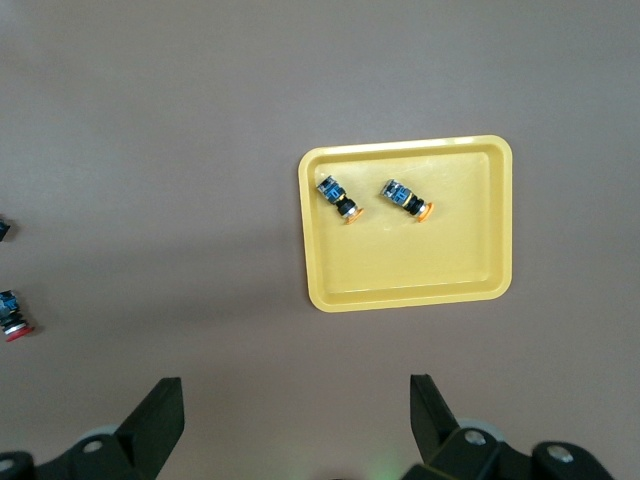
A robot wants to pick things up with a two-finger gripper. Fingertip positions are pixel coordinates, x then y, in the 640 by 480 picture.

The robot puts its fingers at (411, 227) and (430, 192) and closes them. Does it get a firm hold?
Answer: Yes

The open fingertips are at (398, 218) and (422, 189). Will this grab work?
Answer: Yes

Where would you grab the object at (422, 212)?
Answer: [[396, 212], [413, 186]]

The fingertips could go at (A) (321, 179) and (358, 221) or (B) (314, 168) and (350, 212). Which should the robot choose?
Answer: A

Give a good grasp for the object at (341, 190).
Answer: [[328, 210], [351, 190]]

